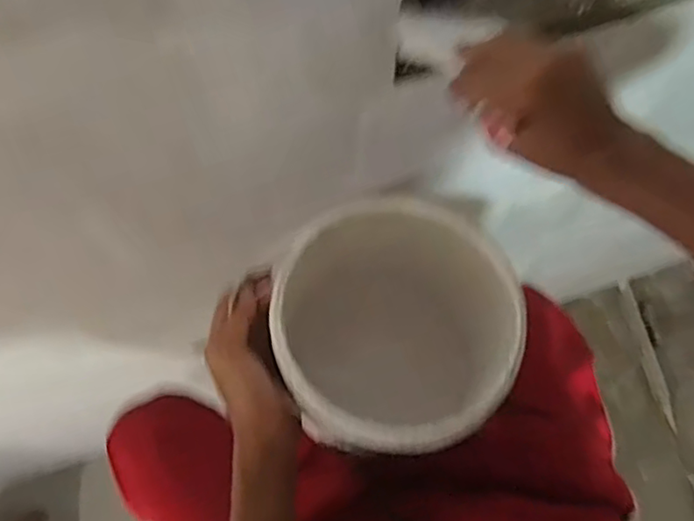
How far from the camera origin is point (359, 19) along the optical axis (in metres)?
0.548

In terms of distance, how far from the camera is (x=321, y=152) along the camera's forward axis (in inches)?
31.42

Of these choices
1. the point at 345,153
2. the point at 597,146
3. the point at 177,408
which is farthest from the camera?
the point at 345,153

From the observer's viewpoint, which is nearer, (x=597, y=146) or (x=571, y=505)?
(x=597, y=146)

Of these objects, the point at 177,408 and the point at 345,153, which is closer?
the point at 177,408

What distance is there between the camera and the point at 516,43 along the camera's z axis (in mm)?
408

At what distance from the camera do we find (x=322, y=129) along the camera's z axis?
750 mm

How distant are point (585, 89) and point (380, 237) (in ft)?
0.730

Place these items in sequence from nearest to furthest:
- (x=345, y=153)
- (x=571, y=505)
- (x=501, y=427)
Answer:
(x=571, y=505)
(x=501, y=427)
(x=345, y=153)

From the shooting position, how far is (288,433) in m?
0.449

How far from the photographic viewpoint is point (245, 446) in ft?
1.408

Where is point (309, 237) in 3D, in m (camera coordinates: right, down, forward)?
(-0.028, -0.017, 0.459)

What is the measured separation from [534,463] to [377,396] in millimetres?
146

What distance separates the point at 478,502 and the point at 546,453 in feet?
0.244

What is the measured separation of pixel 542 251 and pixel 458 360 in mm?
1816

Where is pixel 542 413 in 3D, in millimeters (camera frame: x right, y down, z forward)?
(175, 137, 549)

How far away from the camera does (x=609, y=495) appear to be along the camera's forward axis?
50.5 centimetres

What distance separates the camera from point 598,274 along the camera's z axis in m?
2.217

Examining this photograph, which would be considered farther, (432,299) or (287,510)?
(432,299)

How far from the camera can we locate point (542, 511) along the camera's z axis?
19.16 inches

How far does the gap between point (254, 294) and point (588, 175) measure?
25.9 centimetres

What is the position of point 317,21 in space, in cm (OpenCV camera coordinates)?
(-2.6, -20.8, 53.4)

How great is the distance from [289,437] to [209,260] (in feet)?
1.651
